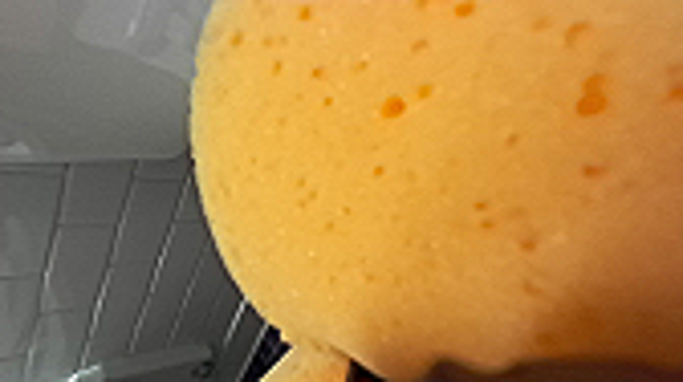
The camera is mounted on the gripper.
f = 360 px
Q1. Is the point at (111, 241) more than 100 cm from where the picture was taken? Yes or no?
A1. No.

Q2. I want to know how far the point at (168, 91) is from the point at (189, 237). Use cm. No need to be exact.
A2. Just about 37 cm.

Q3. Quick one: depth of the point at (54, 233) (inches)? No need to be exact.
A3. Its depth is about 19 in.

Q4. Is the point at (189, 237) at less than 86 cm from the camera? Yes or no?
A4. Yes.

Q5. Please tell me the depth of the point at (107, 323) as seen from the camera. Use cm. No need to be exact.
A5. 61 cm from the camera.

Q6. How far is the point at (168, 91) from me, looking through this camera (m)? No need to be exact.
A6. Its depth is about 0.33 m.

